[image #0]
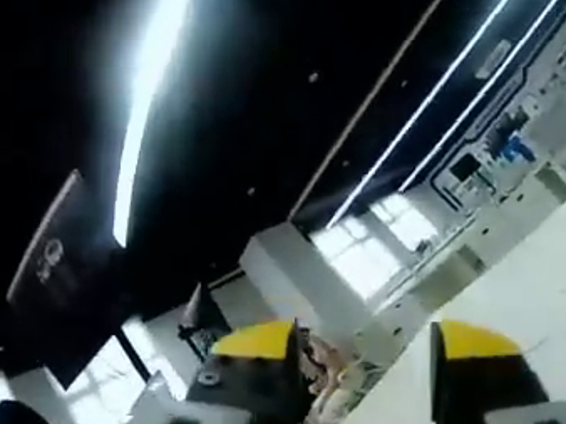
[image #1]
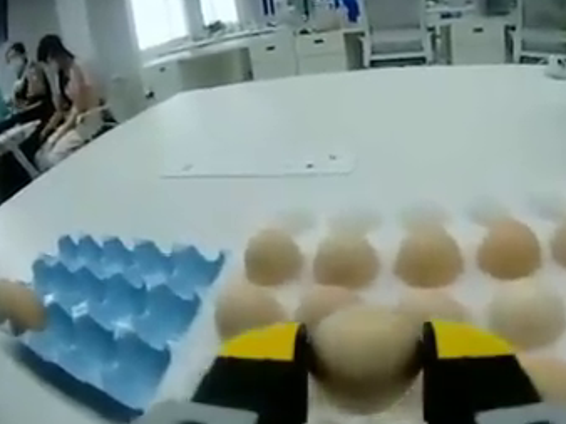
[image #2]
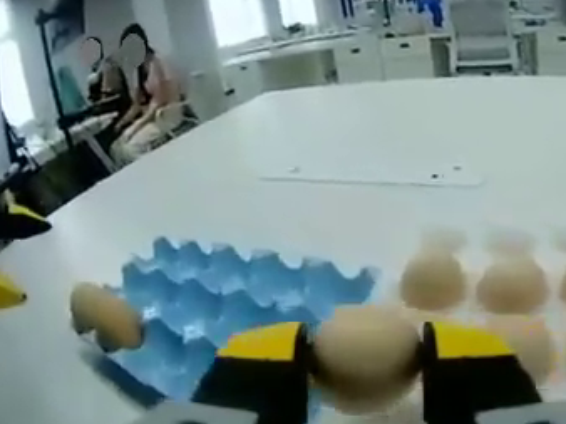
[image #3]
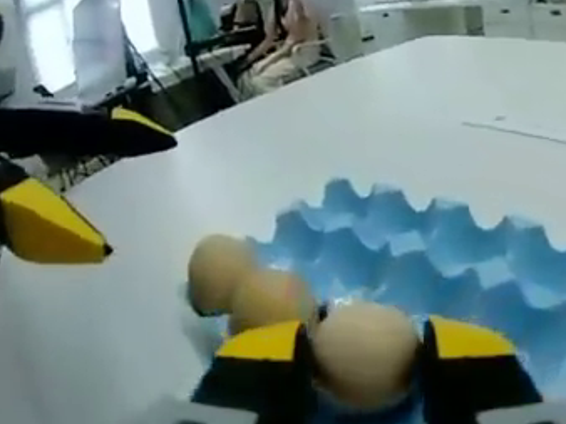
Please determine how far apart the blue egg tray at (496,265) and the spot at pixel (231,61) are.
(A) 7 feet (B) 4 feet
A

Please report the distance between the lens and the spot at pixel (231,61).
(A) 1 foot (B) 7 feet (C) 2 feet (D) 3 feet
B

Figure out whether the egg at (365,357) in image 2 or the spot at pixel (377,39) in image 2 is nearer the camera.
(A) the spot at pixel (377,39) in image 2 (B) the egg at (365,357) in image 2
B

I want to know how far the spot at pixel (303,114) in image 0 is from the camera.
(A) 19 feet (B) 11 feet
B

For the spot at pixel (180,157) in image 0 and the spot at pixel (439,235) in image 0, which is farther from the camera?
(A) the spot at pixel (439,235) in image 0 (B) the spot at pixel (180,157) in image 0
A

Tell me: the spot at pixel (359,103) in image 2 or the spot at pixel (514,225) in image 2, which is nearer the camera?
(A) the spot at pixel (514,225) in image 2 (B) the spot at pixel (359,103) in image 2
A

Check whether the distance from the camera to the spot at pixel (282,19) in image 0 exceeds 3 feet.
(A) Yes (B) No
A

